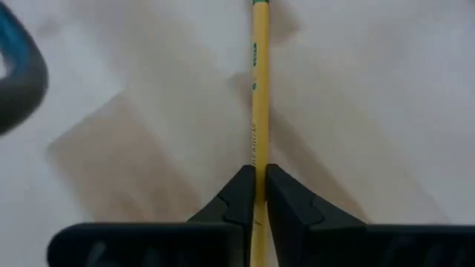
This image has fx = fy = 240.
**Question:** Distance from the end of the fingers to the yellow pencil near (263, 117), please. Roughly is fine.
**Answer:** About 3 centimetres.

